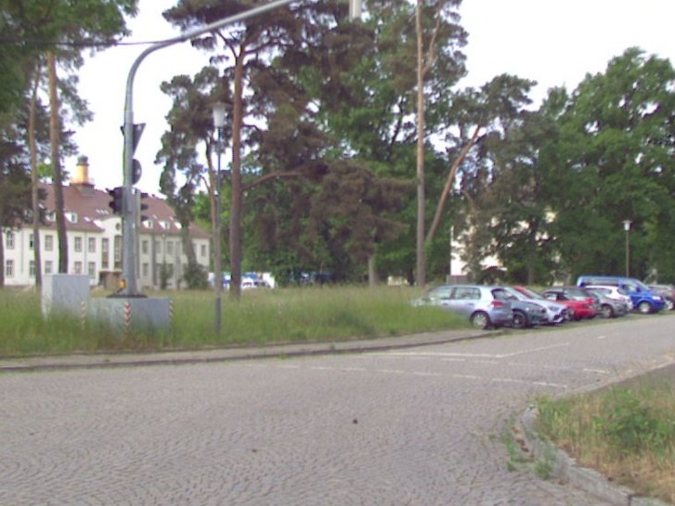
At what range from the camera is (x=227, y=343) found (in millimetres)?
20666

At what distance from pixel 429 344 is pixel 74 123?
40862mm

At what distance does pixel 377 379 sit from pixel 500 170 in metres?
66.2

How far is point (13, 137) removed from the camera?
21.5 m

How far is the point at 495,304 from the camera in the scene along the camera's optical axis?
100ft

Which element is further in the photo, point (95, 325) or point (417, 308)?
point (417, 308)

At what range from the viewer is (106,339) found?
62.3 feet

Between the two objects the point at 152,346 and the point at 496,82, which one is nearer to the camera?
the point at 152,346

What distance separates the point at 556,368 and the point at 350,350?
5.34m

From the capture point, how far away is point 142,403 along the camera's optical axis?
11.8 meters

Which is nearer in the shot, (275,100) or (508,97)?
(275,100)

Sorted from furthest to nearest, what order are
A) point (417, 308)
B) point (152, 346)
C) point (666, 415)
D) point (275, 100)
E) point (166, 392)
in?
point (275, 100)
point (417, 308)
point (152, 346)
point (166, 392)
point (666, 415)

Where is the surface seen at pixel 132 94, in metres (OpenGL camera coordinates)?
(-4.60, 3.44, -20.49)

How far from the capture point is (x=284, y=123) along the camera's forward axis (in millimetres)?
32650

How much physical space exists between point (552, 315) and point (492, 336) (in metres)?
7.46

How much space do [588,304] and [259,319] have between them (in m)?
22.5

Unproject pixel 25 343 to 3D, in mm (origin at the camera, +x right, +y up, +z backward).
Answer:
(-6312, -1767, -18427)

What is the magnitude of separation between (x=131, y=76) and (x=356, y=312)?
868 cm

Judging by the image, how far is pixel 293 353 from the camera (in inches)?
819

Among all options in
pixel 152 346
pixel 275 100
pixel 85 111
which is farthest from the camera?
pixel 85 111

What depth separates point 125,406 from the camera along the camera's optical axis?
1163 centimetres

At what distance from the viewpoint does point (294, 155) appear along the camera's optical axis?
36040mm

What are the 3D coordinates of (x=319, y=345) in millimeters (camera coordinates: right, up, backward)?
(-463, -2170, -22370)
